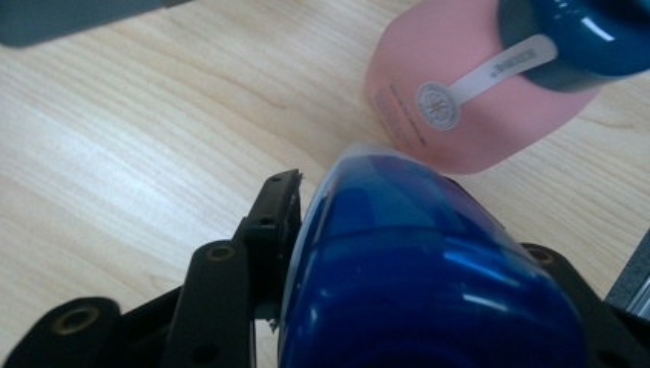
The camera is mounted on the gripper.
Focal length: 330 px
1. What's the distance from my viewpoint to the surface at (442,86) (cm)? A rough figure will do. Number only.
11
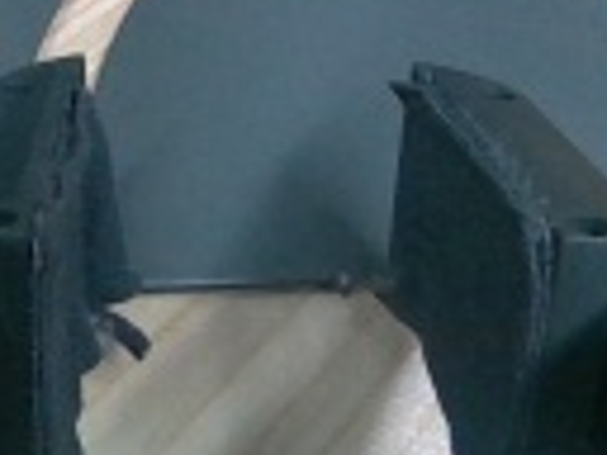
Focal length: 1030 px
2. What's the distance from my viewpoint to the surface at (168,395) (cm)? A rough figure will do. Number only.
11
